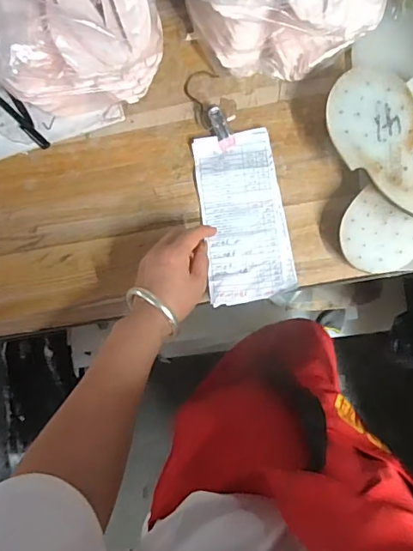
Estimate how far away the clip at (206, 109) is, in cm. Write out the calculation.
Edges: (197, 71), (218, 147)
True size ≈ 9.5 cm
Size in the image = √((218 − 197)² + (147 − 71)²) = 79 px
Focal length ≈ 480 px
Distance = focal length × true size / size in the image = 480 × 9.5 / 79 = 57.7 cm
